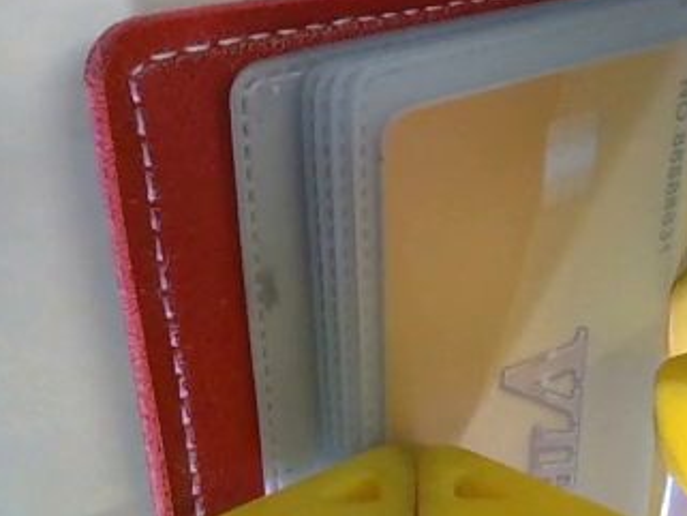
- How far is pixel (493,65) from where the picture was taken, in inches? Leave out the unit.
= 3.4
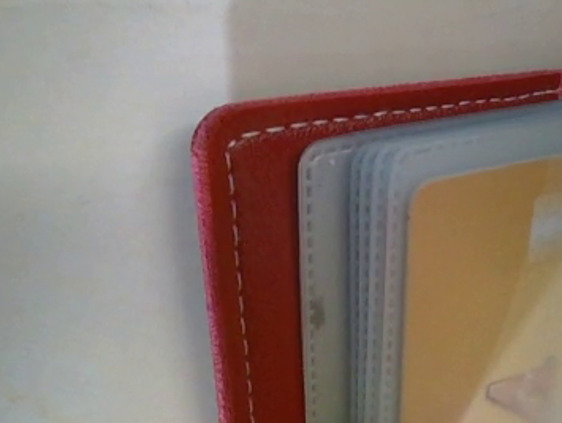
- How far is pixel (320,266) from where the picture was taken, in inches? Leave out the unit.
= 3.0
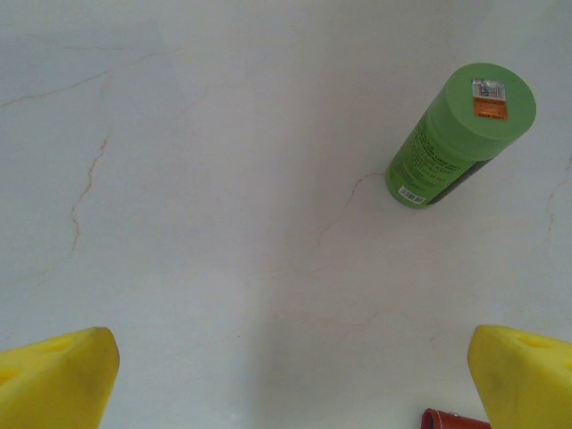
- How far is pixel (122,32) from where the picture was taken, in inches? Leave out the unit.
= 12.7
